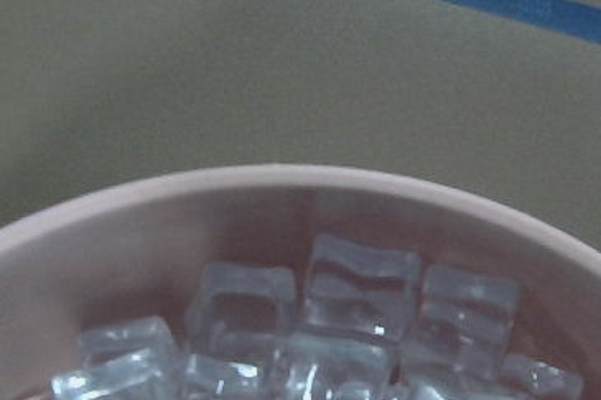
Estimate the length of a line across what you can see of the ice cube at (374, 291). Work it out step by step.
Real size ≈ 2.4 cm
Edges: (307, 278), (413, 300)
Apparent size = √((413 - 307)² + (300 - 278)²) = 108 px
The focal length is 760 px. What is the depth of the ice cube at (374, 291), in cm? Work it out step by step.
Depth = focal length × real size / apparent size = 760 × 2.4 / 108 = 16.9 cm
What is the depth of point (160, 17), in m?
0.220
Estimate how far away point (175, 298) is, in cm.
17.9
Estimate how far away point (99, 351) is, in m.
0.174
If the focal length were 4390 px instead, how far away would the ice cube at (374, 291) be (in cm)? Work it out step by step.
Depth = focal length × real size / apparent size = 4390 × 2.4 / 108 = 97.6 cm
